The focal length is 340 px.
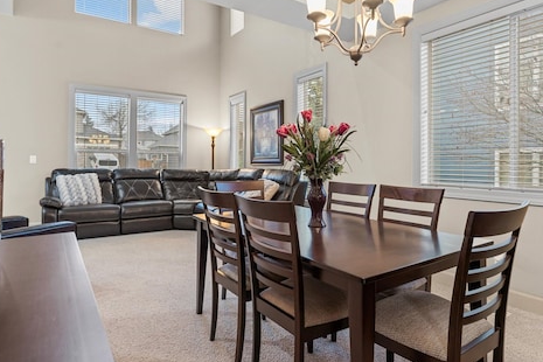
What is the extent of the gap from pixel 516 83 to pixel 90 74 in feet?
20.4

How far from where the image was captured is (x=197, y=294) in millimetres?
2585

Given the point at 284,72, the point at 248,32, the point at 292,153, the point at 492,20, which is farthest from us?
the point at 248,32

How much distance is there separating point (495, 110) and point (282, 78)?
325cm

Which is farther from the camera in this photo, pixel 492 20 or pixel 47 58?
pixel 47 58

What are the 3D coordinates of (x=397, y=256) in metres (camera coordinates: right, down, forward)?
(0.52, 0.31, 1.42)

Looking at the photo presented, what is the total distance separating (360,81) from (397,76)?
52 centimetres

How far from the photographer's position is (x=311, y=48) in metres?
4.72

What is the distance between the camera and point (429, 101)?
327 centimetres

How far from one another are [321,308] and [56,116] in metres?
5.94

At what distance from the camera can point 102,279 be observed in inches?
129

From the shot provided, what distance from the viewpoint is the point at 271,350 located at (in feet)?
6.80

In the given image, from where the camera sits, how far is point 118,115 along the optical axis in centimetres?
637

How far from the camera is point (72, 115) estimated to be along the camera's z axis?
19.5ft

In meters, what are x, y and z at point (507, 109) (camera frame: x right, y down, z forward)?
(1.90, -0.58, 2.69)

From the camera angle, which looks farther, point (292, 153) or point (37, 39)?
point (37, 39)

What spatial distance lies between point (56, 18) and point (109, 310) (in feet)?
17.5

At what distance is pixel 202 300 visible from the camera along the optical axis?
2.58 metres

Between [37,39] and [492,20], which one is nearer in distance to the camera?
[492,20]

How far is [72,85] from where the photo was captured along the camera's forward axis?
5.89 meters

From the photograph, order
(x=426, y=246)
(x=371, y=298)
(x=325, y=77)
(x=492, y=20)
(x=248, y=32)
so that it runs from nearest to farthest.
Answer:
1. (x=371, y=298)
2. (x=426, y=246)
3. (x=492, y=20)
4. (x=325, y=77)
5. (x=248, y=32)

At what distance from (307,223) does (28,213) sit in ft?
17.7

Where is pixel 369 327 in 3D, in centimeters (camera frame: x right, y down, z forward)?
(35, 51, 123)
